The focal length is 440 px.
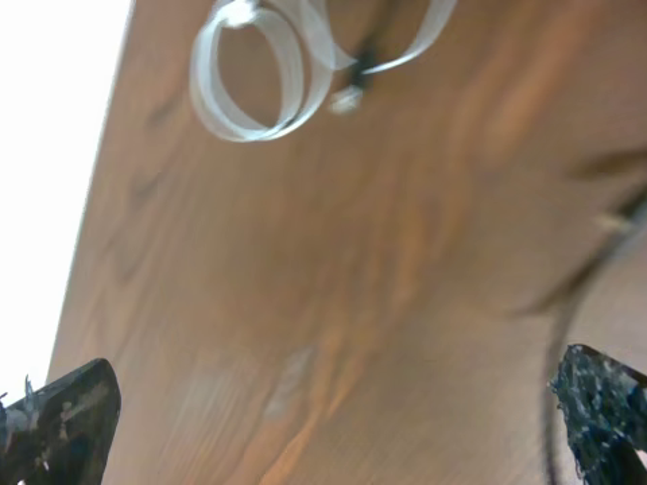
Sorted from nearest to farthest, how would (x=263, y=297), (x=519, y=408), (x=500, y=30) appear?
(x=500, y=30), (x=519, y=408), (x=263, y=297)

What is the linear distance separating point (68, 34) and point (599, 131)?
15.98 inches

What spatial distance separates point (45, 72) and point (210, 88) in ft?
0.497

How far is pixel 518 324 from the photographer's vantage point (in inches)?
9.98

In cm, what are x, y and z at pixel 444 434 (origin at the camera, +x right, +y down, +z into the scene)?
(8.0, 12.8, 29.0)

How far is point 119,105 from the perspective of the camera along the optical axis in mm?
420

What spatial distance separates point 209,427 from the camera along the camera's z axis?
420mm

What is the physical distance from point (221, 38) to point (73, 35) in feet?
0.465

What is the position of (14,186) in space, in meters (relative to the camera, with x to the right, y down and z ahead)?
(-0.293, -0.053, 0.413)

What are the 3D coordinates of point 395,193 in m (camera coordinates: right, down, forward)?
(0.047, -0.032, 0.282)

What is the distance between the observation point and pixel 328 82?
29.6cm

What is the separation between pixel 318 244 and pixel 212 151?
0.125 meters

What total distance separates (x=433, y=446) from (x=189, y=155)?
298 mm

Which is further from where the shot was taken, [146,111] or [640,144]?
[146,111]

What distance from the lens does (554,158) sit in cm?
23.1

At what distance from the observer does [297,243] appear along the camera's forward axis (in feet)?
1.084

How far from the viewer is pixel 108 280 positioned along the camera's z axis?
0.475m

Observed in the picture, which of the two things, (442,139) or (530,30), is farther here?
(442,139)

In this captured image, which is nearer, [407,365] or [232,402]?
[407,365]

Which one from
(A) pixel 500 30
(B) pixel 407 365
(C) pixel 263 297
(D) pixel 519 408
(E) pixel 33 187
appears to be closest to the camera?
(A) pixel 500 30

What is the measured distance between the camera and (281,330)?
35.2 cm

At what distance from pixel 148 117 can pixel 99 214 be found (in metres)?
0.134

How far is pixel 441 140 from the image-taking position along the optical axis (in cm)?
26.1
